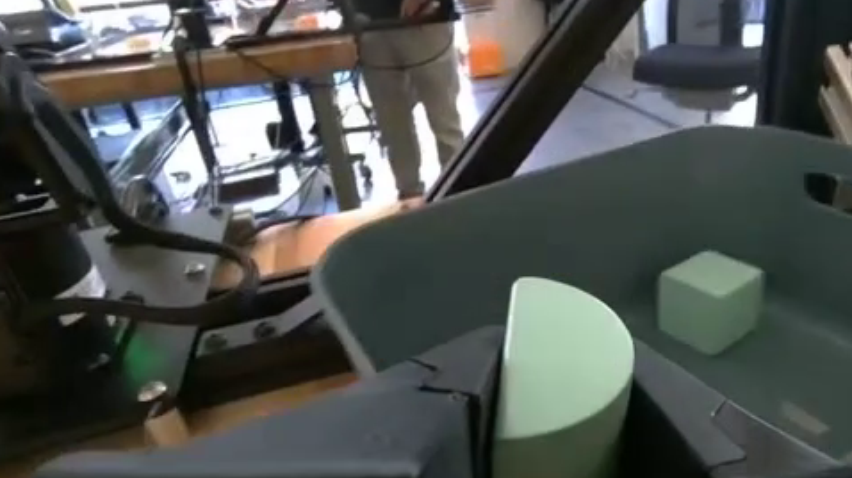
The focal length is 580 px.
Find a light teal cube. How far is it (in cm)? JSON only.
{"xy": [710, 288], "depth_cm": 23.8}
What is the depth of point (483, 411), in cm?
7.5
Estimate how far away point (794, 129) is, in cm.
27.4
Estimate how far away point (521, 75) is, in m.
0.24
